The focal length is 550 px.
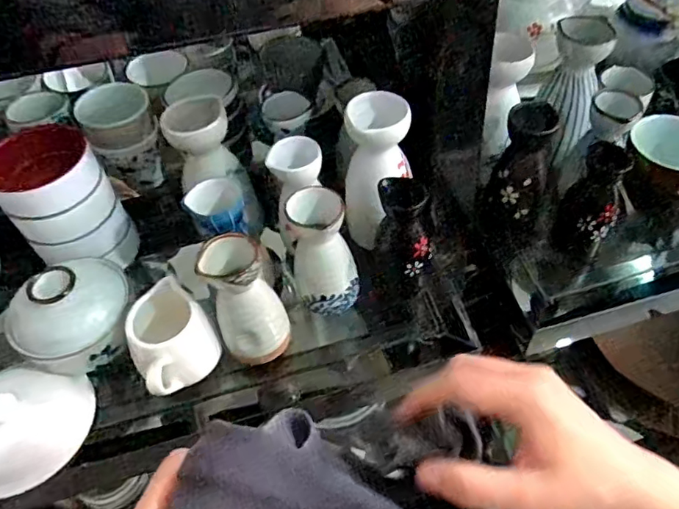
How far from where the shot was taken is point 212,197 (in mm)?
506

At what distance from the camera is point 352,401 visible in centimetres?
65.6

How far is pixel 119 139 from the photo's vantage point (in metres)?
0.64

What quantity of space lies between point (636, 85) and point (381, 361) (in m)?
0.45

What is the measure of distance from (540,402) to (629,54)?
66.4cm

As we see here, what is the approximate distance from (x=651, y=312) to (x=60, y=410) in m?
0.80

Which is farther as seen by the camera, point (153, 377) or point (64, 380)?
point (64, 380)

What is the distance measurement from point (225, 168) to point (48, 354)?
0.748 ft

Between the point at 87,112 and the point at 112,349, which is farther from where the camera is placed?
the point at 87,112

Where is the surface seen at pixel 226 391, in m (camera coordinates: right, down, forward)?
(-0.121, 0.149, 0.606)

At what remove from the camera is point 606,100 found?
1.768 ft

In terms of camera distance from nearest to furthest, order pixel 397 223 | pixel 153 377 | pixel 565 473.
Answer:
1. pixel 565 473
2. pixel 153 377
3. pixel 397 223

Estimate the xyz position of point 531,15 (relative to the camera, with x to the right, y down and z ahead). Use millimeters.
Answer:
(258, -320, 724)

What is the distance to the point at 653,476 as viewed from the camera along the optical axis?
0.897 ft

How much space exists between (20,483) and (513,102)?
0.58m

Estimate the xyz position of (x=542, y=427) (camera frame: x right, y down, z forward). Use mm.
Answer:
(105, 89, 277)

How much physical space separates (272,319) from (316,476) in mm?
243

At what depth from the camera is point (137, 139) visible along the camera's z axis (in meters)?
0.64

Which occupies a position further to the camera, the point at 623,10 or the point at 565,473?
the point at 623,10

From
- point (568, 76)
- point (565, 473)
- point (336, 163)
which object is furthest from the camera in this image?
point (336, 163)

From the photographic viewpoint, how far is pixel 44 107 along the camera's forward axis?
634mm

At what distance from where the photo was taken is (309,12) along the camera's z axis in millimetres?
632

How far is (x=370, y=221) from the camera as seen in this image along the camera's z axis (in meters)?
0.56
